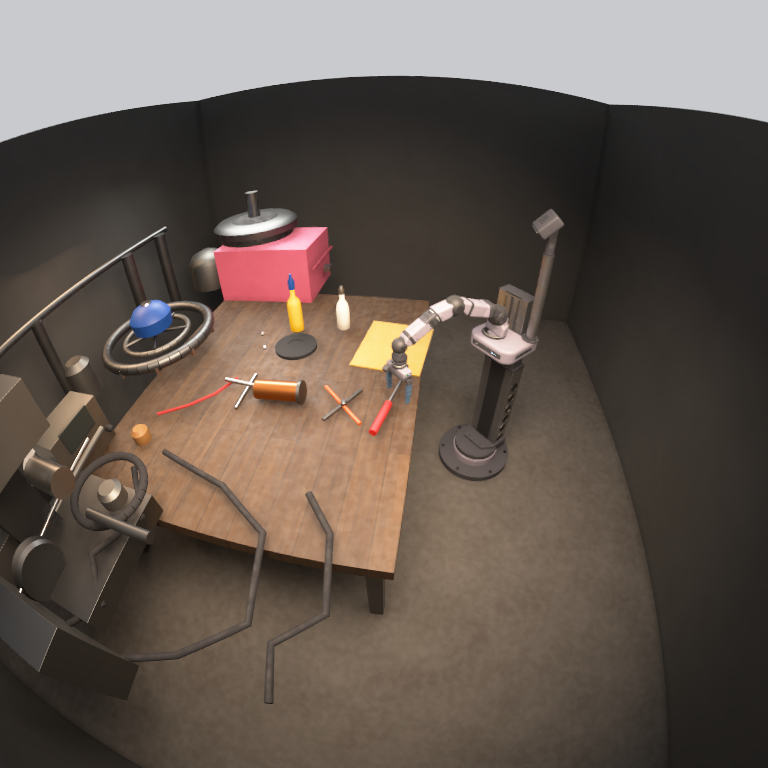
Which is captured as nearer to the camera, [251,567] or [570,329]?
[251,567]

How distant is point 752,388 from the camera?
1153mm

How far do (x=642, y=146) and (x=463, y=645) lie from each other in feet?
11.33

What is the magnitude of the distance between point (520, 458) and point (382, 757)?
6.652ft

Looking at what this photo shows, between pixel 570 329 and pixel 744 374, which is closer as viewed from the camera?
pixel 744 374

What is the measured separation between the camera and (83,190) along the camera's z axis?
1.91m

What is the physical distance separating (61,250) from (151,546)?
2078 millimetres

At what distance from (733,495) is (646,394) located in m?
1.08

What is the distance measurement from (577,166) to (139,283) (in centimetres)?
384.4

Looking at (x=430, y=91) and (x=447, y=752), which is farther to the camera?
(x=430, y=91)

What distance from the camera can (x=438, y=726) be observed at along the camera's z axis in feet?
4.10

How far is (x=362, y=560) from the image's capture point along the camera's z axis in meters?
1.28

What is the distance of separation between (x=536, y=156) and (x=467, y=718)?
13.465 feet

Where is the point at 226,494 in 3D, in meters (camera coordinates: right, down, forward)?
(-0.640, 0.449, 1.423)

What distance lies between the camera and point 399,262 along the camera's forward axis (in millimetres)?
3825

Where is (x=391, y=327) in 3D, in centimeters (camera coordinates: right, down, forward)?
(4.8, -36.3, 244.4)

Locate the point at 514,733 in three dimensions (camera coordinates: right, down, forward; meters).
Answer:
(0.608, 1.628, 1.181)

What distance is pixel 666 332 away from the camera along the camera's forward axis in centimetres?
194.2

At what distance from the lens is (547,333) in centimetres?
373.6

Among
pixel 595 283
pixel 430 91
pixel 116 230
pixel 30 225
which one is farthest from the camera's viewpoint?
pixel 595 283

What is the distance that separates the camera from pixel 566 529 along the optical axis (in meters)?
2.05

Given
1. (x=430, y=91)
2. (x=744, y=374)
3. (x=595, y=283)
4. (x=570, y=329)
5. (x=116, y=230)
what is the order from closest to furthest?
(x=744, y=374) → (x=116, y=230) → (x=430, y=91) → (x=595, y=283) → (x=570, y=329)

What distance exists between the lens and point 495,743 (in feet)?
3.79
